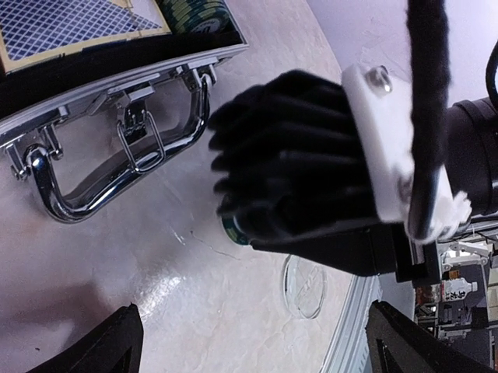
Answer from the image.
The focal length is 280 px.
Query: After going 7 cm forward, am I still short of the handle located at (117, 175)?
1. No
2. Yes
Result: 1. No
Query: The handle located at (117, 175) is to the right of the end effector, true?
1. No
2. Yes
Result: 1. No
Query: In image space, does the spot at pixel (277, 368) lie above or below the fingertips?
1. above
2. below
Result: 2. below
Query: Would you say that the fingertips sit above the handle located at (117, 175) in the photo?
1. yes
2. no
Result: 2. no
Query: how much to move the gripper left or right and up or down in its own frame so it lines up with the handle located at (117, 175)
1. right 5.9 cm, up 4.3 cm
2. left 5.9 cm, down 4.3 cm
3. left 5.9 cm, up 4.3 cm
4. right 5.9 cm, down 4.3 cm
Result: 3. left 5.9 cm, up 4.3 cm
